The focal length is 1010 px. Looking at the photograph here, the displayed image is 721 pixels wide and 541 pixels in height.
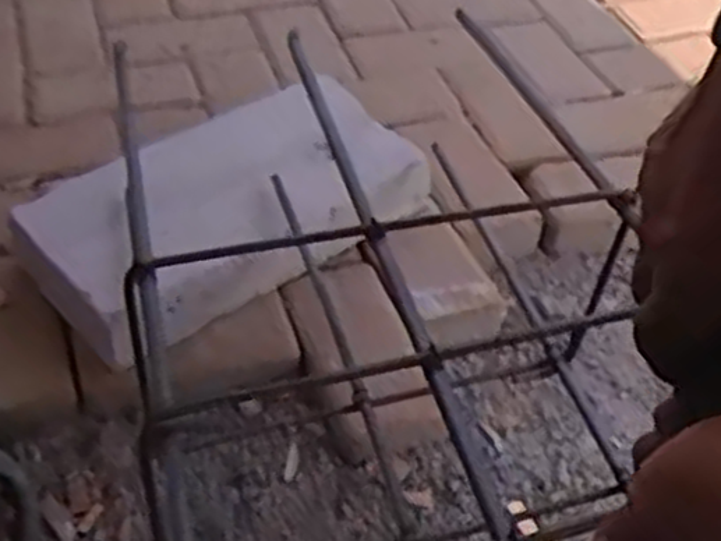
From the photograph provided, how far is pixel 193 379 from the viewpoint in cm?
94.1

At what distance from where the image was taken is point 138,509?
86.4 cm

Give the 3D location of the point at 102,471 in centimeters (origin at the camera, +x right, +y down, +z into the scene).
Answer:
(-23.0, 18.0, 89.1)

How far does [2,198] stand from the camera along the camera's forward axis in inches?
43.53

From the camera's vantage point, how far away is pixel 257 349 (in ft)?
3.158

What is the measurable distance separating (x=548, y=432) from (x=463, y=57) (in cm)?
57.0

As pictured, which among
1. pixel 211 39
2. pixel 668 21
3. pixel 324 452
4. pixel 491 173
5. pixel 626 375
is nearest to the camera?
pixel 324 452

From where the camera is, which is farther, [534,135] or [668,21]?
[668,21]

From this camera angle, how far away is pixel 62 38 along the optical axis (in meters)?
1.323

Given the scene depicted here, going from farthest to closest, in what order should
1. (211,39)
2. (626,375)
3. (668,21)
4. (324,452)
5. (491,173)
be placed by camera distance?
(668,21)
(211,39)
(491,173)
(626,375)
(324,452)

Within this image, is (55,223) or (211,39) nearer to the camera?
(55,223)

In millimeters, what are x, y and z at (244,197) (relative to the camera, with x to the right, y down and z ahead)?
(-119, -75, 1030)

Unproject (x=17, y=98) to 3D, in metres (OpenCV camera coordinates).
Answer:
(-0.426, -0.214, 1.235)

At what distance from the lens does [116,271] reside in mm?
891

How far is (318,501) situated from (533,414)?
0.230 m

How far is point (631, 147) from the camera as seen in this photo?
1284 mm

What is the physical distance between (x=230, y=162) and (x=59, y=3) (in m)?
0.525

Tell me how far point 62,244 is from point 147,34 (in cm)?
45.9

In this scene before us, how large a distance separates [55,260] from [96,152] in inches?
9.85

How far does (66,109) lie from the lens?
48.06 inches

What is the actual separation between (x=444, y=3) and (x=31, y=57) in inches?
22.82

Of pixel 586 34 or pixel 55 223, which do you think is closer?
pixel 55 223

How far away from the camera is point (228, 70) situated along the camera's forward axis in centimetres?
132.9
